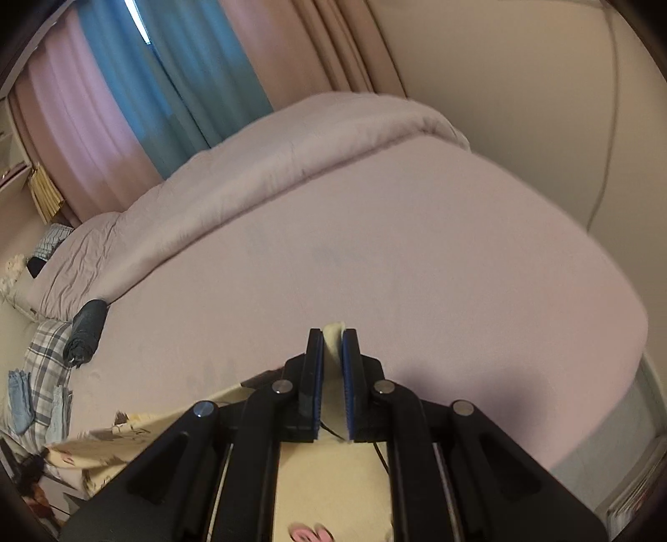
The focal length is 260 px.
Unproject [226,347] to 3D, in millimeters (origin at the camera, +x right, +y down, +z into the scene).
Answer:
(-157, 113, 340)

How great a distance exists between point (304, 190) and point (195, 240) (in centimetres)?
34.3

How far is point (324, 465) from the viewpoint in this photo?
0.630 feet

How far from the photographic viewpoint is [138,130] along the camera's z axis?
97.6 centimetres

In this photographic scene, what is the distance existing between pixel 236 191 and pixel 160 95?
107.5 centimetres

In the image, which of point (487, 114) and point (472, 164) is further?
point (487, 114)

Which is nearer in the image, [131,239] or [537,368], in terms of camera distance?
[537,368]

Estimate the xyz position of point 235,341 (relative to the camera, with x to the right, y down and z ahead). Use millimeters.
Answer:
(-142, 104, 343)

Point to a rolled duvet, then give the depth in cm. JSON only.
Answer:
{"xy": [250, 174], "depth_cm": 59.9}

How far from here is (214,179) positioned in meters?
0.727

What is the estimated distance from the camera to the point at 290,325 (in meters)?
0.326

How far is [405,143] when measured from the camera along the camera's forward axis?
1.883 feet

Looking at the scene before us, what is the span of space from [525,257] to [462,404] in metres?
0.286

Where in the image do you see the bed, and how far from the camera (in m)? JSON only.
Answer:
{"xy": [375, 271], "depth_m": 0.334}

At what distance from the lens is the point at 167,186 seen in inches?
40.15

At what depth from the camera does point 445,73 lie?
74.2 cm

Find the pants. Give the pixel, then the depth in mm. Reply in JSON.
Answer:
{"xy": [334, 467], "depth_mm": 189}

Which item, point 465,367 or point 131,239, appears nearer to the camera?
point 465,367

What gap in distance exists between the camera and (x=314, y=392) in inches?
3.15

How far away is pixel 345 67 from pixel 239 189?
1061 mm
